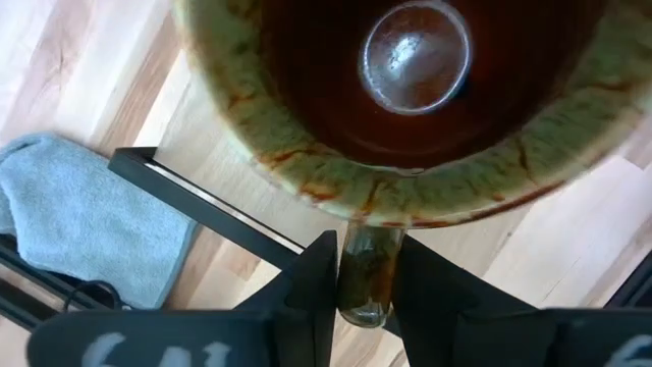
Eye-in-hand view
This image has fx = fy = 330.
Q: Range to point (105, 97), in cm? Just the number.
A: 34
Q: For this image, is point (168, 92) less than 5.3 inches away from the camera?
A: No.
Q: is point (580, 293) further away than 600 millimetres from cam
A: No.
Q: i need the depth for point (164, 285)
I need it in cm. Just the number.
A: 35
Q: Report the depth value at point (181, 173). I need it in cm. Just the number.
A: 19
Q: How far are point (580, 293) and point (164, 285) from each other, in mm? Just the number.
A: 432
